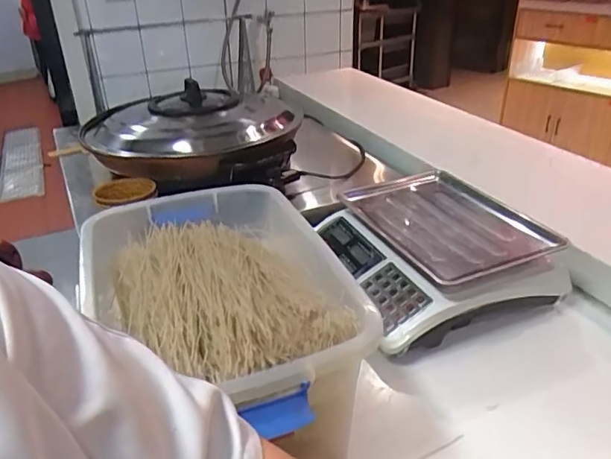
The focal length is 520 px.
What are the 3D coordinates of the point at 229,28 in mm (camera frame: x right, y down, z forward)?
(-247, -648, 1685)

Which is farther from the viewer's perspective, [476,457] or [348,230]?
[348,230]

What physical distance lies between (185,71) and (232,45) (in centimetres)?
17.7

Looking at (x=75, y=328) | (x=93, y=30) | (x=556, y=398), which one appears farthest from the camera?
(x=93, y=30)

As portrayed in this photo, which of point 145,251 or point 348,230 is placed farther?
point 348,230

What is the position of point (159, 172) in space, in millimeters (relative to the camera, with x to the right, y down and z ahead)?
(-310, -121, 1107)

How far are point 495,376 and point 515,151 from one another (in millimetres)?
684

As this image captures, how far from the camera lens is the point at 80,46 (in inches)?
60.32

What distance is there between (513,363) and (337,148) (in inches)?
37.52

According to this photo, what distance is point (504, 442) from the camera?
62.7 cm

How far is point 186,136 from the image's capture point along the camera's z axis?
112.8cm

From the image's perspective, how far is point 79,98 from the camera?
1657 mm

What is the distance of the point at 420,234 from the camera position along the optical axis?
857 mm

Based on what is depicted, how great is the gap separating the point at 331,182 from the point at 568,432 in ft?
2.355

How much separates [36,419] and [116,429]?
4.8cm

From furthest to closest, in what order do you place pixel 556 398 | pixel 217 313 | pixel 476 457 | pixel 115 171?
pixel 115 171
pixel 556 398
pixel 476 457
pixel 217 313

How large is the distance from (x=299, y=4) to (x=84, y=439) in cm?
174.5

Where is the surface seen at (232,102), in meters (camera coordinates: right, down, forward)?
(-0.174, -0.304, 1.247)

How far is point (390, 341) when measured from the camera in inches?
28.37

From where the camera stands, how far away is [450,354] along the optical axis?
0.754 metres

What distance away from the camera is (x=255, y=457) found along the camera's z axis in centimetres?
35.1

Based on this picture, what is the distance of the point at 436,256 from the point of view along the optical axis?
2.597ft
